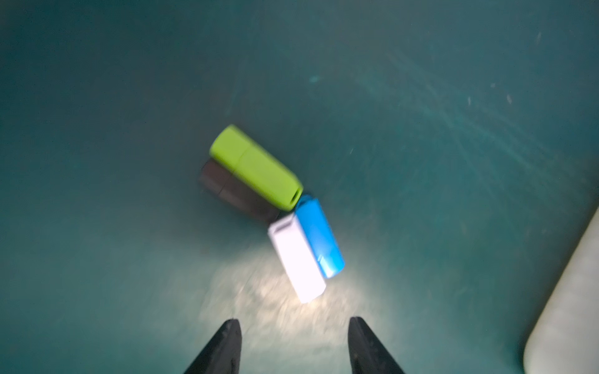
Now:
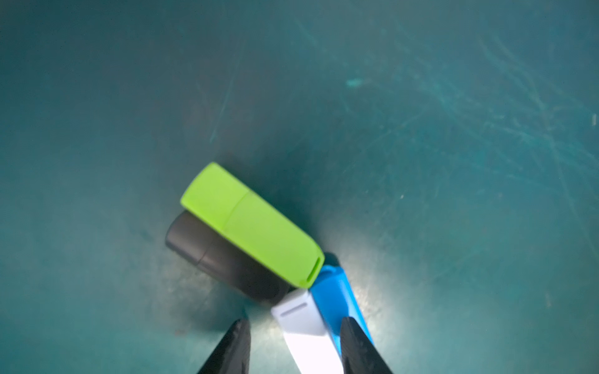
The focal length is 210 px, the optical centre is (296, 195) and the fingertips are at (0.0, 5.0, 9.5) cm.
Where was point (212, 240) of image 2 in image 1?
[228, 178]
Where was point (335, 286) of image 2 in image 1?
[311, 209]
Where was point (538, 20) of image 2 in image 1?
[422, 42]
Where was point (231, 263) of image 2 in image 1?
[240, 194]
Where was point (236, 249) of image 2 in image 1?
[243, 184]
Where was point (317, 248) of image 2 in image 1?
[298, 182]
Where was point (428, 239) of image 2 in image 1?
[371, 181]
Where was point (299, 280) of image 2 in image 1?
[285, 202]
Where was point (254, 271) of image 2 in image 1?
[254, 199]
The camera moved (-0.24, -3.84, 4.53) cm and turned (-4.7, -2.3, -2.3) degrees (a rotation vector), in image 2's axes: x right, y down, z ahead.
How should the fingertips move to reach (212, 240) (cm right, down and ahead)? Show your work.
Match in image 1: (228, 178)
Lens distortion: small
Without the rotation = (228, 178) rotated by (4.7, 2.3, 2.3) degrees = (238, 158)
Parallax in y = 158 - 240 = -82 px
Pixels from centre = 158 - 195 = -37 px
Depth = (focal length * move down - pixels from centre * move ahead) / parallax = (210 * (-3.84) - (-37) * 4.53) / (-82) = (-806.4 - (-167.61)) / (-82) = -638.79 / (-82) = 7.8 cm
Right of the camera = (x - centre x) * depth / focal length = (212 - 296) * 7.8 / 210 = -3.1 cm
Down from the camera = (y - centre y) * depth / focal length = (240 - 195) * 7.8 / 210 = 1.7 cm
Offset = (right, down, depth) - fingertips = (-3.1, 1.7, 7.8) - (0.0, 5.0, 9.5) = (-3.1, -3.3, -1.7) cm
Is that point where the fingertips would close? no
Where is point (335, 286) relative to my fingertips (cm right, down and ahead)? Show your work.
Match in image 1: (311, 209)
Lens distortion: small
Without the rotation = (311, 209) rotated by (4.7, 2.3, 2.3) degrees = (319, 193)
Parallax in y = 193 - 286 = -93 px
Pixels from centre = 193 - 195 = -2 px
Depth = (focal length * move down - pixels from centre * move ahead) / parallax = (210 * (-3.84) - (-2) * 4.53) / (-93) = (-806.4 - (-9.06)) / (-93) = -797.34 / (-93) = 8.6 cm
Right of the camera ~ 1.6 cm
Down from the camera ~ 3.5 cm
Offset = (right, down, depth) - fingertips = (1.6, 3.5, 8.6) - (0.0, 5.0, 9.5) = (1.6, -1.5, -0.9) cm
Is that point where the fingertips would close? maybe
